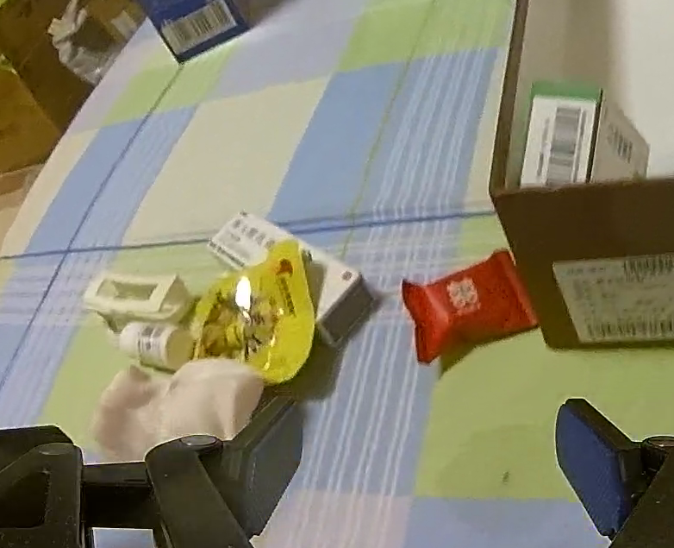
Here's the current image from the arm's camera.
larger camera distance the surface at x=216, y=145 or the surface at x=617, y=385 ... The surface at x=216, y=145
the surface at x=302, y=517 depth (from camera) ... 310 mm
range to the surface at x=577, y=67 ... 416 mm
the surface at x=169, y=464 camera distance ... 93 mm
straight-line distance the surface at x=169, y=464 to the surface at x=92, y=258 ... 477 mm
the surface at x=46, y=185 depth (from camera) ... 653 mm
